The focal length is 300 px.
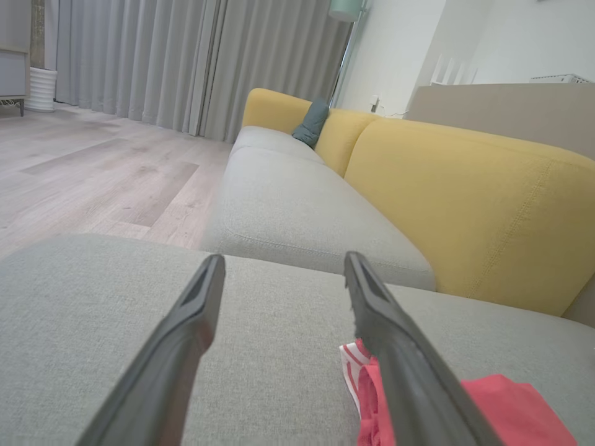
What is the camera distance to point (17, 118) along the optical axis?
2241mm

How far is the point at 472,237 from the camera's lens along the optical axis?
726 mm

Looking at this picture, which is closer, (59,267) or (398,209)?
(59,267)

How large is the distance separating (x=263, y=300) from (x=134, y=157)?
211.2cm

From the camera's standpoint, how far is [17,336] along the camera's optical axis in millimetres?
235

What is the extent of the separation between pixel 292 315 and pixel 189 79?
3682 millimetres

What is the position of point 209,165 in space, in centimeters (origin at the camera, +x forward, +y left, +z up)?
(245.2, 72.0, 47.2)

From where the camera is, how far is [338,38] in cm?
344.1

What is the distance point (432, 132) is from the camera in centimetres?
106.0

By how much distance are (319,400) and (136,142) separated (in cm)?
276.7

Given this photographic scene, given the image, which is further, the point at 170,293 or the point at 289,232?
the point at 289,232

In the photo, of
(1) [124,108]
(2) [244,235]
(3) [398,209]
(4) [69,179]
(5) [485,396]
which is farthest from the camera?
(1) [124,108]

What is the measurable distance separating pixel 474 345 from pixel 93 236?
1.812ft

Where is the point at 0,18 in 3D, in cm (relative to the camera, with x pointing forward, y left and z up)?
(219.0, 234.5, 163.1)

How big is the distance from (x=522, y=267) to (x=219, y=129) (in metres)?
3.481

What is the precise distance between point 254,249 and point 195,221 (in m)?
0.873

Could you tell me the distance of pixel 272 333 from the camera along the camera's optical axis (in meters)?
0.314

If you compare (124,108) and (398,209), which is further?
(124,108)

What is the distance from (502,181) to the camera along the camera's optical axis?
0.690 metres

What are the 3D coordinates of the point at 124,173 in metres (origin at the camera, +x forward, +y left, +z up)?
(1.721, 1.012, 0.289)

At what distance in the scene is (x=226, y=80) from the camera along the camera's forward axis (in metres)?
3.437

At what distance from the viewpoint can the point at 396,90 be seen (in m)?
2.047

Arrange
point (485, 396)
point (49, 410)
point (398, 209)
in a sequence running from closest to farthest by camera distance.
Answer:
point (49, 410)
point (485, 396)
point (398, 209)
